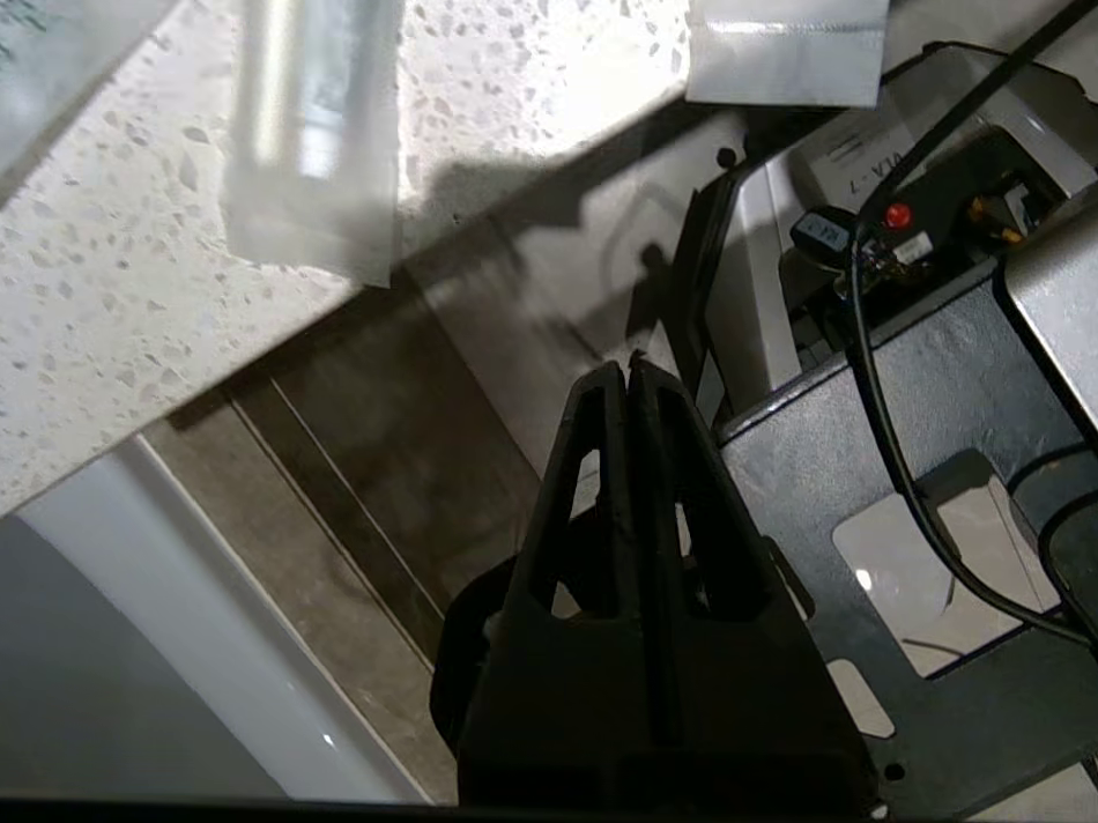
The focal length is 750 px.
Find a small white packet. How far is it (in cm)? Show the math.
Location: (314, 128)
Edges: (231, 135), (397, 143)
Size in pixels = sqrt((397 - 231)^2 + (143 - 135)^2) = 166 px
Actual size ≈ 3.9 cm
Distance = focal length * actual size / size in pixels = 750 * 3.9 / 166 = 17.6 cm
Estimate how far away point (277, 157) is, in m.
0.177
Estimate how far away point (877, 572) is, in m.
0.247
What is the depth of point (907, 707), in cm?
25.1
